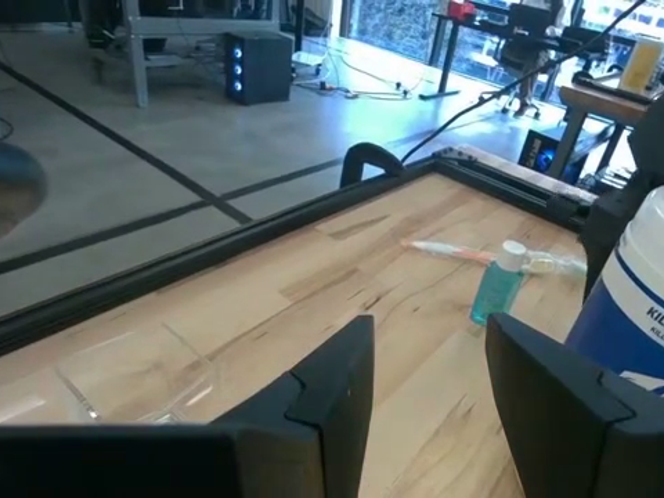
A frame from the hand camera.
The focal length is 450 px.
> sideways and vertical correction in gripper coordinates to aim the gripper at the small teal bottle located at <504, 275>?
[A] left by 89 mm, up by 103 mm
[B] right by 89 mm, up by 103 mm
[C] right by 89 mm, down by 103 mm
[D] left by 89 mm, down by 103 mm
[C]
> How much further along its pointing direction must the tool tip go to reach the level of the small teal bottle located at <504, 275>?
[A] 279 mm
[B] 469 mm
[A]
